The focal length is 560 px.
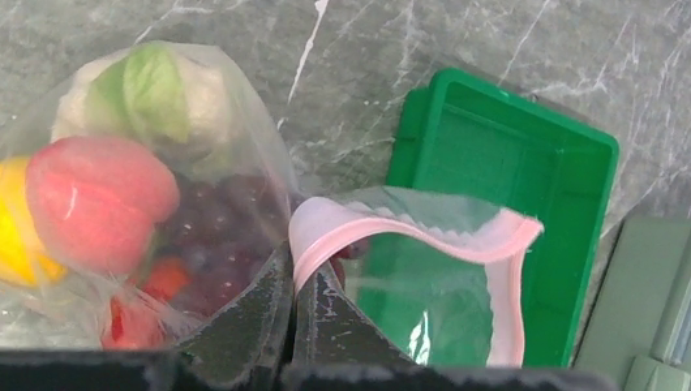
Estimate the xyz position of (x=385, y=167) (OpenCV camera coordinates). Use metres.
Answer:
(0.036, -0.026, 0.516)

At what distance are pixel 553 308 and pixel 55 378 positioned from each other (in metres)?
0.62

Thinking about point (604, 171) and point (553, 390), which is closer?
point (553, 390)

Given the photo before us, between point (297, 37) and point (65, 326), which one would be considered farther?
point (297, 37)

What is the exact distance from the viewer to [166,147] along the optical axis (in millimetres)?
301

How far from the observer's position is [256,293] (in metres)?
0.10

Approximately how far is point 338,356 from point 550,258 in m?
0.58

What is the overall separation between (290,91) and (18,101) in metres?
0.20

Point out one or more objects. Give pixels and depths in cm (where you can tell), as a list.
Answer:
- lettuce (146, 94)
- oblong fruit (102, 202): 27.5 cm
- tray (506, 151): 58.6 cm
- bag (234, 151)

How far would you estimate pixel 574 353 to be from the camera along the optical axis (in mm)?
692

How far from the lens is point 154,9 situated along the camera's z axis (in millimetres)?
400

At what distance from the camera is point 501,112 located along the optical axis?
0.53 m

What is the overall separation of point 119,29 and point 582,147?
46.1cm

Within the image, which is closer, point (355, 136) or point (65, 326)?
point (65, 326)

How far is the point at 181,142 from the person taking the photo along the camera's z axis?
0.30m

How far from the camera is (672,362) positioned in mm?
582

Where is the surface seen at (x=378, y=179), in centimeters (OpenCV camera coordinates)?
(3.0, -1.5, 51.4)

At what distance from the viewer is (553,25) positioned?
1.969 feet
